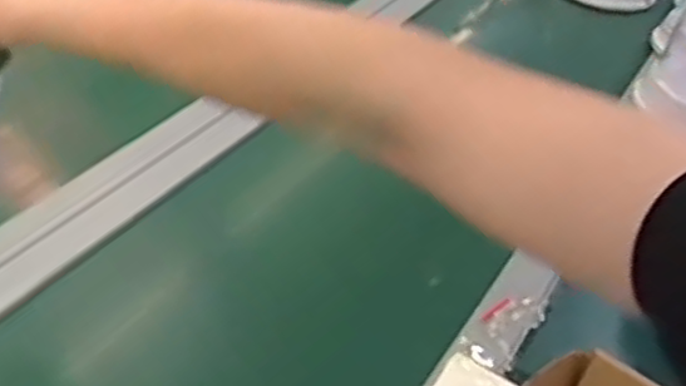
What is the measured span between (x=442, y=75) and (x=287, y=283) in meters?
0.432

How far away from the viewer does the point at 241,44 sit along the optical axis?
38.8cm

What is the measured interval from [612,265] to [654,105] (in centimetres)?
69.3

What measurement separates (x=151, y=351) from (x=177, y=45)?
0.443 metres

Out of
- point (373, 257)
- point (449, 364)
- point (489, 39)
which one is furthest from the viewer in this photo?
point (489, 39)

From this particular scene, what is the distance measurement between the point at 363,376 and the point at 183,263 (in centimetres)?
20.0

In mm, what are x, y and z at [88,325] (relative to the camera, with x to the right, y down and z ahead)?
(-251, 131, 752)

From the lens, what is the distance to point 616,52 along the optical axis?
1242 mm

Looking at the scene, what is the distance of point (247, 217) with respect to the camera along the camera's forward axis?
72.5 cm

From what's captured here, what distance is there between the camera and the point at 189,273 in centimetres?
74.9

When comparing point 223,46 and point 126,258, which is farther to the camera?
point 126,258

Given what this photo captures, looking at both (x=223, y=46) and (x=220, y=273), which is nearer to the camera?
(x=223, y=46)

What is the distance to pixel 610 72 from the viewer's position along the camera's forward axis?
128.2cm

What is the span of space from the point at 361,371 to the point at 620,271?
45.4cm

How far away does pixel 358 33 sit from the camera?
0.358 m

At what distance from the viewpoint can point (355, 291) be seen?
2.368 ft

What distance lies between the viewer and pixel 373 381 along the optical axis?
737 mm

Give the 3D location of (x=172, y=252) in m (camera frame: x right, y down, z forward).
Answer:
(-0.166, 0.058, 0.745)

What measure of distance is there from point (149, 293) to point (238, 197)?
0.137 metres

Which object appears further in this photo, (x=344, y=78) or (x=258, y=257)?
(x=258, y=257)

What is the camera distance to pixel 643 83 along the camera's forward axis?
0.935 m

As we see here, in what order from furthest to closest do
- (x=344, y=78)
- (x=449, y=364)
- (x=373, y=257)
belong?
(x=373, y=257) > (x=449, y=364) > (x=344, y=78)

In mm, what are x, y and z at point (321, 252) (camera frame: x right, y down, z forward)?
(-20, 54, 721)
